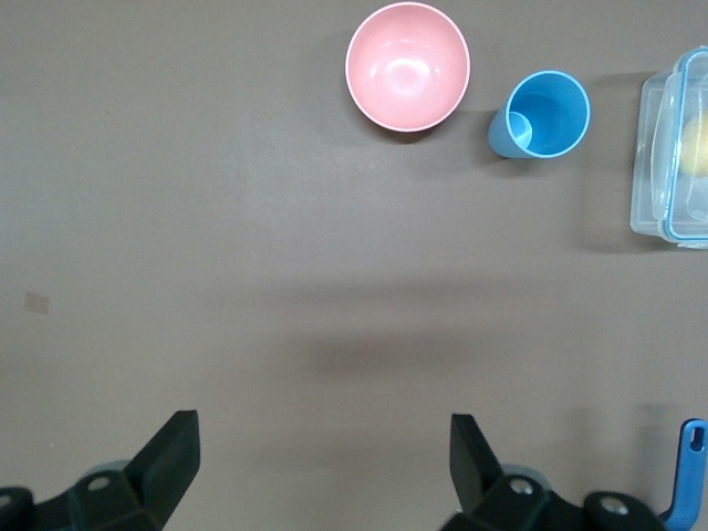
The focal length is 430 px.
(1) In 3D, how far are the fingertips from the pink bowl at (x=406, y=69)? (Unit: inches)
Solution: About 17.7 inches.
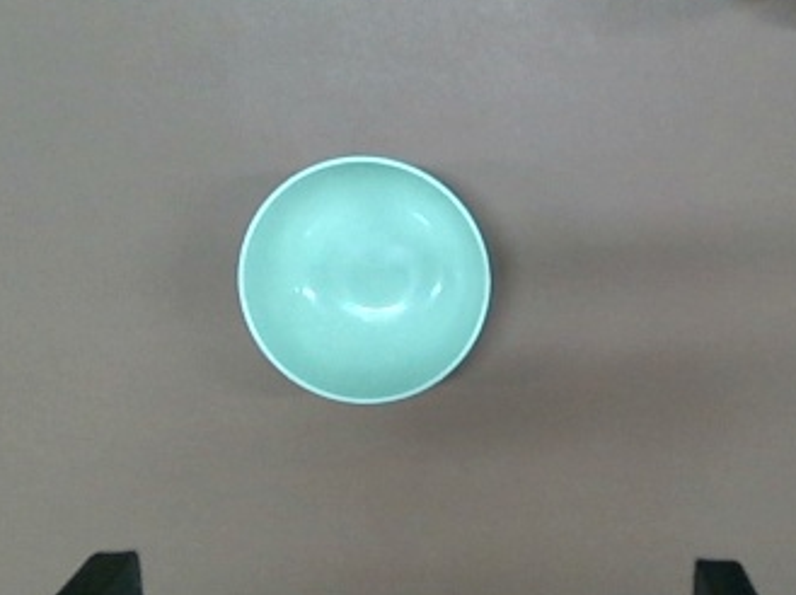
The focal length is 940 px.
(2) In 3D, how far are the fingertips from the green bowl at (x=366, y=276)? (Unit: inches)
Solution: About 15.3 inches.
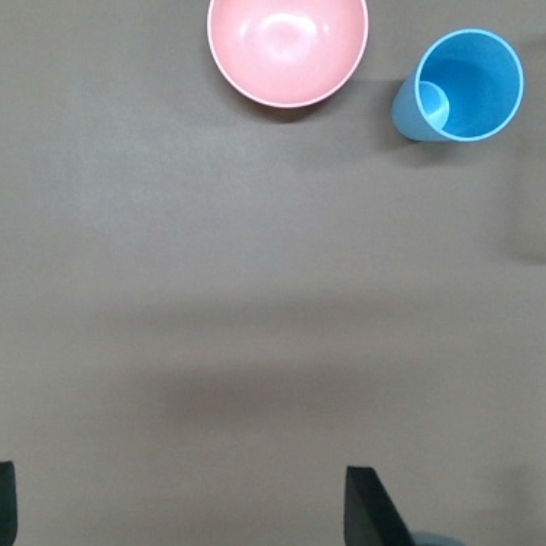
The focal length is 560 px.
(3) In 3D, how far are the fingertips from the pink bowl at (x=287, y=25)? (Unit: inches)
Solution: About 17.7 inches.
